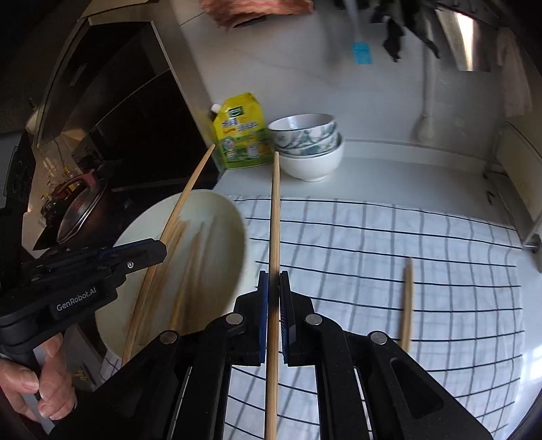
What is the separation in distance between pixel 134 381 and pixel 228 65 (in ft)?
1.633

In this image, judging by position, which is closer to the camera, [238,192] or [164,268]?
[164,268]

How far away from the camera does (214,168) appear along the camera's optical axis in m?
0.479

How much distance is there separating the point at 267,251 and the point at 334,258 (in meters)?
0.101

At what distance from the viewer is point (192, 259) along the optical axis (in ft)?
1.021

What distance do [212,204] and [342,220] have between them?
21.1 centimetres

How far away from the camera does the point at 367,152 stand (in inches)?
15.68

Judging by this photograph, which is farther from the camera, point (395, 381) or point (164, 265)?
point (164, 265)

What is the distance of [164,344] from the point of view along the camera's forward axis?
0.060 m

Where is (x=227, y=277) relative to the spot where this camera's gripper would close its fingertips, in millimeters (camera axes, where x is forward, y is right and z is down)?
(147, -63, 27)

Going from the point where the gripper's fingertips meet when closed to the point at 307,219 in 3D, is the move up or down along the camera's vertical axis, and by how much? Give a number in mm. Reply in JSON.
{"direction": "up", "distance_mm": 54}

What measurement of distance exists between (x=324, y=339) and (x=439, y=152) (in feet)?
1.559

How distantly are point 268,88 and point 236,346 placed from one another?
1.467 ft

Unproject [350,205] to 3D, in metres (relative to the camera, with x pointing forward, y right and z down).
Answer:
(0.306, 0.121, -0.040)

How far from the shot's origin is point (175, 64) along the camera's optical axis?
282mm

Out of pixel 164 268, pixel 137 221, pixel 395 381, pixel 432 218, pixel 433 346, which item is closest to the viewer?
pixel 395 381

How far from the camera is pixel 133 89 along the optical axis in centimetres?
32.4

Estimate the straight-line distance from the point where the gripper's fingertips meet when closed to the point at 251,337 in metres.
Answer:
0.058

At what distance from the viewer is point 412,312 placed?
0.200 m

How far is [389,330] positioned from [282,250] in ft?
0.617

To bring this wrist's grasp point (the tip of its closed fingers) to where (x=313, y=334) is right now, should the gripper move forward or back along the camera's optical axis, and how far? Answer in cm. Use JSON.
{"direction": "back", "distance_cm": 5.7}

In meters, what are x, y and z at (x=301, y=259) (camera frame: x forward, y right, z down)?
(0.292, 0.041, 0.040)

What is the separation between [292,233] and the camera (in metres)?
0.323

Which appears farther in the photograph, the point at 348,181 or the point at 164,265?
the point at 348,181

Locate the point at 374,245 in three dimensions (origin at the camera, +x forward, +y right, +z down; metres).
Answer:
(0.274, 0.147, 0.020)

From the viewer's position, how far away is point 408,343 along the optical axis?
0.177 m

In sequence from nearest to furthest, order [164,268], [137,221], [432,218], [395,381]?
[395,381] < [432,218] < [164,268] < [137,221]
